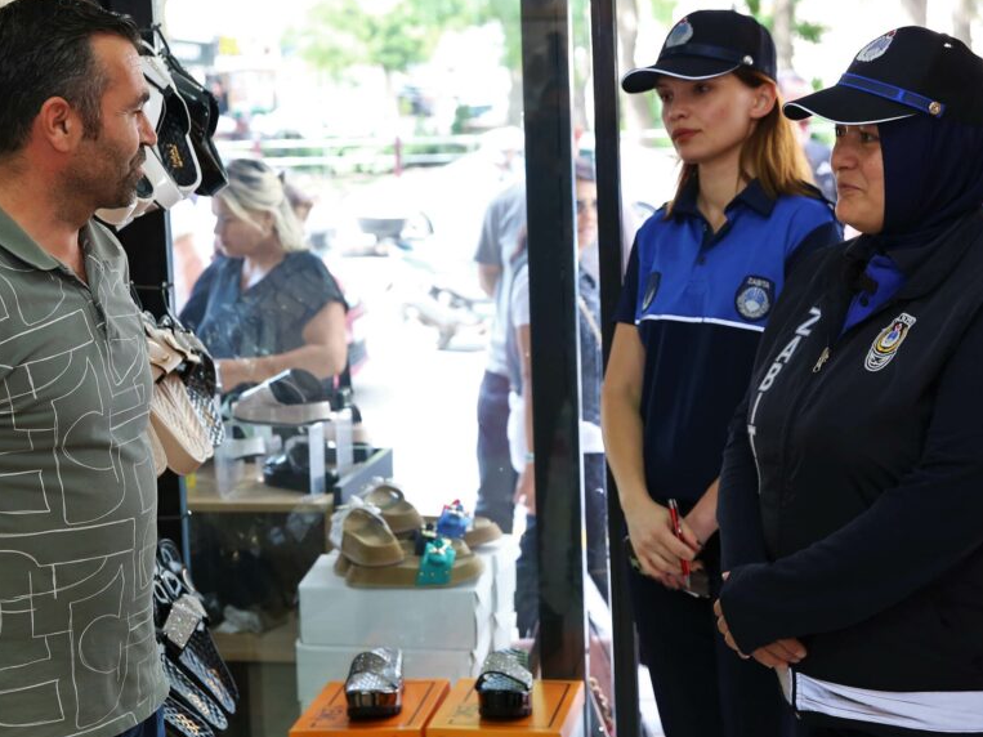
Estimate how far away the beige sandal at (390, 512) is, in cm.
324.8
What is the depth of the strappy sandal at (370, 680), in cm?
291.4
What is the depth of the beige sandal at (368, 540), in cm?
323.0
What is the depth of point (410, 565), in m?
3.205
